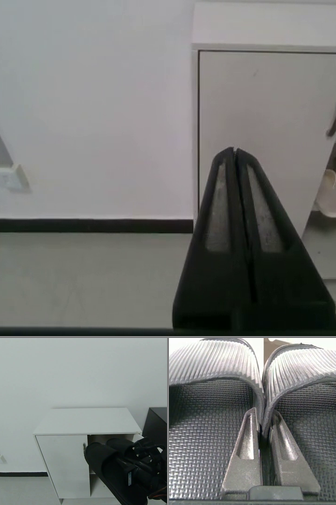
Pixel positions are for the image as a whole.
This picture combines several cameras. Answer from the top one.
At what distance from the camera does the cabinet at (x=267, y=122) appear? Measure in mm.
~498 millimetres
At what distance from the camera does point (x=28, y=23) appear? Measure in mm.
~719 millimetres
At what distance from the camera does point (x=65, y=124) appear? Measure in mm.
~879 millimetres
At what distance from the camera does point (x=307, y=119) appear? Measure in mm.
~489 millimetres
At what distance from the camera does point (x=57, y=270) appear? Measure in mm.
~1059 millimetres
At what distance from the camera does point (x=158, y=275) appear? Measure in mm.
~1012 millimetres
